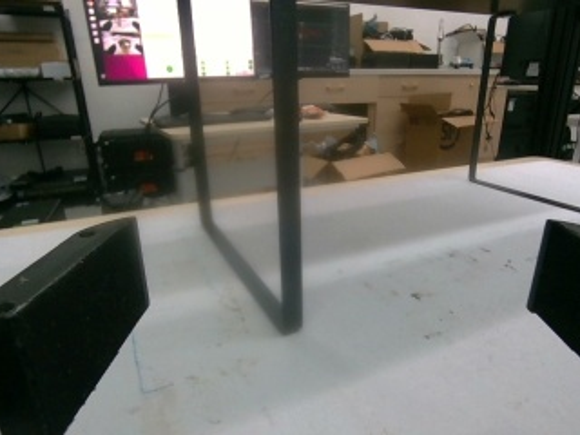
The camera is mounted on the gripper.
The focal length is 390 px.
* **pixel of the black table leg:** x=287, y=164
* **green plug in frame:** NO
